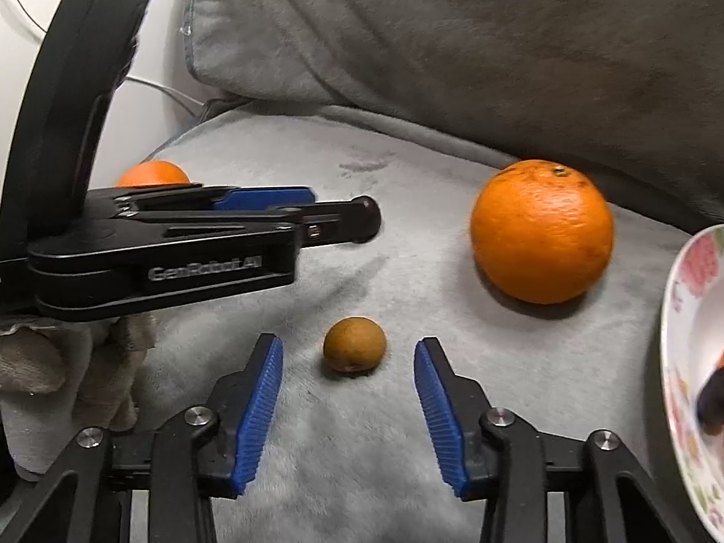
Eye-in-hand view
Query: Of the two ends of the x-interval covering the large orange @ (543, 231) and the small brown fruit @ (355, 344), which, right or left, is set by the small brown fruit @ (355, 344)?
Result: left
Query: Claim one says the large orange @ (543, 231) is the smaller object; claim two says the small brown fruit @ (355, 344) is the smaller object. Which is wrong, claim two or claim one?
Result: claim one
Query: If a vertical line is drawn on the image halfway between the small brown fruit @ (355, 344) and the large orange @ (543, 231), is the small brown fruit @ (355, 344) to its left or right?
Result: left
Query: If a gripper is opened to exactly fit the large orange @ (543, 231) and then used on the small brown fruit @ (355, 344), would the opening be too wide or too narrow?
Result: too wide
